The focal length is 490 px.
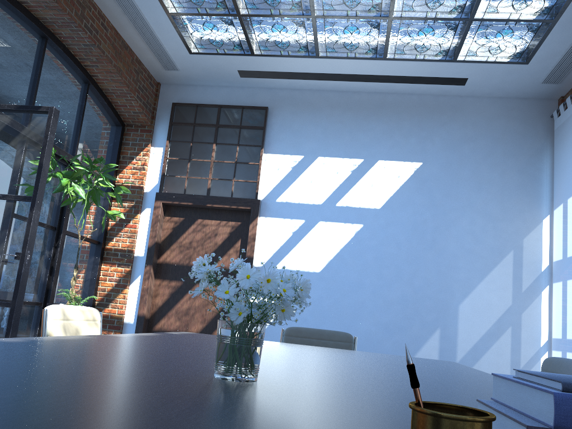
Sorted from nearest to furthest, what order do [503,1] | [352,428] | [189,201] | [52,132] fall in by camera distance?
[352,428], [52,132], [503,1], [189,201]

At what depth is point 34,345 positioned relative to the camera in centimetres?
150

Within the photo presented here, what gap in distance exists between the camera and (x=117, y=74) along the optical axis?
18.9 feet

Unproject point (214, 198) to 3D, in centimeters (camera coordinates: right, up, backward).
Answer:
(-92, 47, -640)

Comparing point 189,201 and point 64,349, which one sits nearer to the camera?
point 64,349

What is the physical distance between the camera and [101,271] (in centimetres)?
644

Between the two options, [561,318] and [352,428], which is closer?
[352,428]

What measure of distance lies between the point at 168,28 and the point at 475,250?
4390mm

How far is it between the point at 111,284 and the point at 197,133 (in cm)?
228

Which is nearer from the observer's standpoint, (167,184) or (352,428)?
(352,428)

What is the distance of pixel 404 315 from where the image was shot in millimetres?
5929

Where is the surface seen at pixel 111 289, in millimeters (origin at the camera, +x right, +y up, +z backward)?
(-2251, -707, -6383)

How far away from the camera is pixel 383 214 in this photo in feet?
20.3

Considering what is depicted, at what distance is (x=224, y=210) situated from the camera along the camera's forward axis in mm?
6505

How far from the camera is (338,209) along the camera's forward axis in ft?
20.5

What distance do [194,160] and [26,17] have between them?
250cm

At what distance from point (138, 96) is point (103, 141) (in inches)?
29.0

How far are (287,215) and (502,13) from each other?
10.5ft

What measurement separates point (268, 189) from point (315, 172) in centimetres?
63

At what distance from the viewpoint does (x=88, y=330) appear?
2.70m

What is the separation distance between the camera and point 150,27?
5.49 meters

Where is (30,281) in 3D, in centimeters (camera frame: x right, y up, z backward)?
(-267, -50, -518)

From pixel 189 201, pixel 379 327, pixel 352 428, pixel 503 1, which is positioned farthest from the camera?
pixel 189 201
